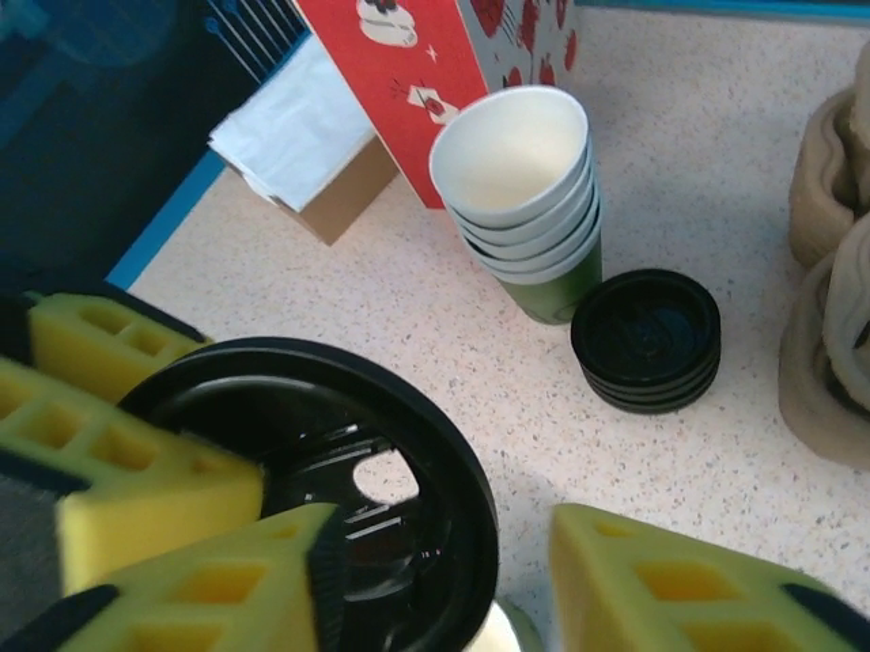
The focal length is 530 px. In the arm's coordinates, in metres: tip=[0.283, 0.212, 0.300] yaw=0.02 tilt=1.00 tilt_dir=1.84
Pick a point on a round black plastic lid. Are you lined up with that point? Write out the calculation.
Round black plastic lid: at (303, 408)
Where the gripper would land if it went straight down: (471, 539)
Error right in the image ≈ -0.030 m
Error up in the image ≈ 0.025 m
Image right, in the arm's axes = (cos(yaw), sin(yaw)) = (cos(0.02), sin(0.02)) = (1.000, 0.020)
Image up, in the arm's axes = (-sin(yaw), cos(yaw)) = (-0.020, 1.000)
Move = error right × image right + error up × image up = -0.030 × (1.000, 0.020) + 0.025 × (-0.020, 1.000) = (-0.030, 0.024) m
Goal = tip + move = (0.283, 0.212) + (-0.030, 0.024) = (0.253, 0.236) m
Distance to move = √((-0.030)² + 0.024²) = 0.038 m
Lined up (within 0.02 m)? 0.038 ≥ 0.02, so no
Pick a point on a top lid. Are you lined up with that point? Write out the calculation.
Top lid: at (645, 329)
Where the gripper would land if it went straight down: (471, 539)
Error right in the image ≈ 0.049 m
Error up in the image ≈ 0.154 m
Image right, in the arm's axes = (cos(yaw), sin(yaw)) = (cos(0.02), sin(0.02)) = (1.000, 0.020)
Image up, in the arm's axes = (-sin(yaw), cos(yaw)) = (-0.020, 1.000)
Move = error right × image right + error up × image up = 0.049 × (1.000, 0.020) + 0.154 × (-0.020, 1.000) = (0.046, 0.155) m
Goal = tip + move = (0.283, 0.212) + (0.046, 0.155) = (0.329, 0.367) m
Distance to move = √(0.046² + 0.155²) = 0.162 m
Lined up (within 0.02 m)? 0.162 ≥ 0.02, so no
